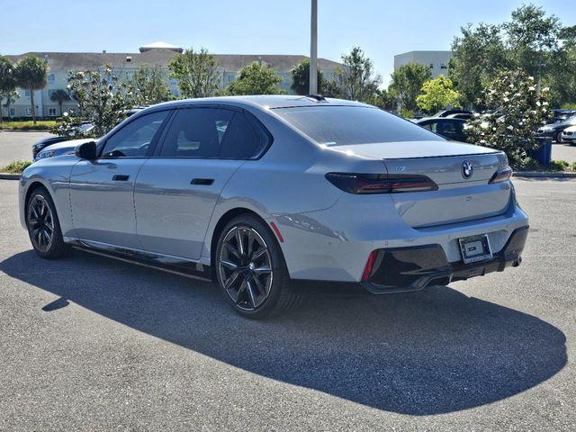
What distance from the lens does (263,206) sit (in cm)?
470

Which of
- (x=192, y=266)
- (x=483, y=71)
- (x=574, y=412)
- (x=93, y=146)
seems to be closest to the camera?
(x=574, y=412)

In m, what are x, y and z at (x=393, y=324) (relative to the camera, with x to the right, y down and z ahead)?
(0.75, 0.77, 4.85)

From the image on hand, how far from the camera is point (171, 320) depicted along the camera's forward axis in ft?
16.4

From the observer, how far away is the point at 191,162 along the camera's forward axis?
543 cm

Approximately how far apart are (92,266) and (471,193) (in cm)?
395

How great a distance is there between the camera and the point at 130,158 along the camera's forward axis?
604 centimetres

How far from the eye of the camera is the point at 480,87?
67750 mm

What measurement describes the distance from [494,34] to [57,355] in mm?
65846

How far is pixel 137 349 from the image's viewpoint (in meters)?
4.38

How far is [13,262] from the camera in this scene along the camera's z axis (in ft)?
23.1

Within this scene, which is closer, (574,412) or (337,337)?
(574,412)

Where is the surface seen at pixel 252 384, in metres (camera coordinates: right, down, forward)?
(-0.20, 0.94, 3.79)

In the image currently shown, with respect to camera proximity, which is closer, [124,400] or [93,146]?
[124,400]

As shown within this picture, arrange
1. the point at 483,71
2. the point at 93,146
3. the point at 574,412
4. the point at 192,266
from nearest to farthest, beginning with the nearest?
the point at 574,412, the point at 192,266, the point at 93,146, the point at 483,71

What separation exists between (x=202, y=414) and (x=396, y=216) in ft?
5.62

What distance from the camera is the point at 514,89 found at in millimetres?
18797

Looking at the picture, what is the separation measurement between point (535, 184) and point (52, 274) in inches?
499

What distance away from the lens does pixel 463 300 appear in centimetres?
551

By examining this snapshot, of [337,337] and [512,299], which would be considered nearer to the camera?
[337,337]

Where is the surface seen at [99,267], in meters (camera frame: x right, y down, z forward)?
(-1.88, 0.52, 6.82)

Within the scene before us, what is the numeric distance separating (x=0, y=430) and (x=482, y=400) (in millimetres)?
2402

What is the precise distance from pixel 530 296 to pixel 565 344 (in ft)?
3.95
